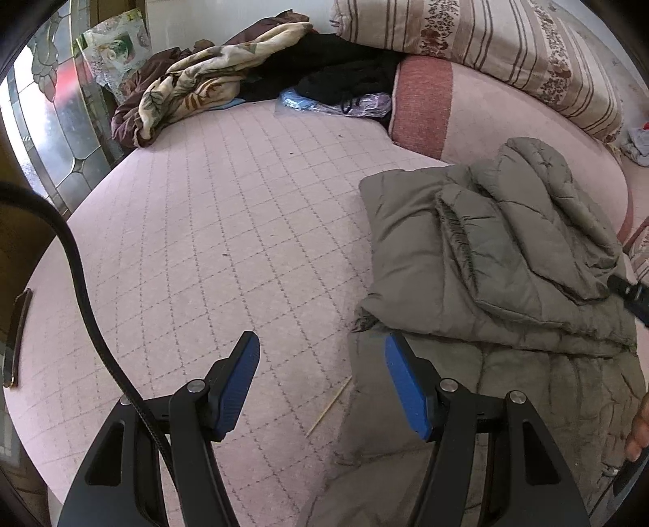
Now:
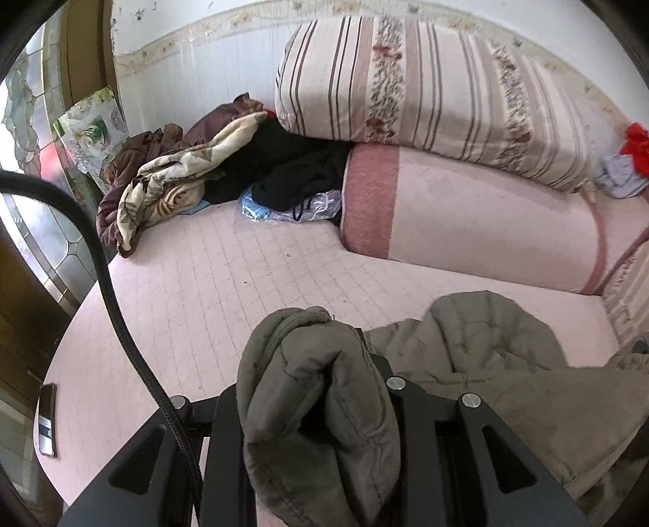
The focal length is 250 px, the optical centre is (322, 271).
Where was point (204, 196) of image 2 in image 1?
[239, 95]
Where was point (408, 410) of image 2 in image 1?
on the gripper
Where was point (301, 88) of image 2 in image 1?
out of view
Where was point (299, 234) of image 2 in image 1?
[350, 124]
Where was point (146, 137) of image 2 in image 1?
[174, 52]
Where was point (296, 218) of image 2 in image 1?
[345, 111]
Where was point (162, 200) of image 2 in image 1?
[192, 92]
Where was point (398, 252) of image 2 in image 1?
[452, 156]
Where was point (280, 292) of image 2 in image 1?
[335, 164]
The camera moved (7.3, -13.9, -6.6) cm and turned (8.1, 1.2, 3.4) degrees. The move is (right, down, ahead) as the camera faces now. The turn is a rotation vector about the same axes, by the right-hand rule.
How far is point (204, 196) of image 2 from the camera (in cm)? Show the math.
Same point in image 1: (239, 95)
Lens distortion: too large to triangulate
Estimated depth ≈ 56.0 cm
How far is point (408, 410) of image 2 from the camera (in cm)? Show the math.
Same point in image 1: it moves with the camera, so can't triangulate
Estimated depth ≈ 6.2 cm
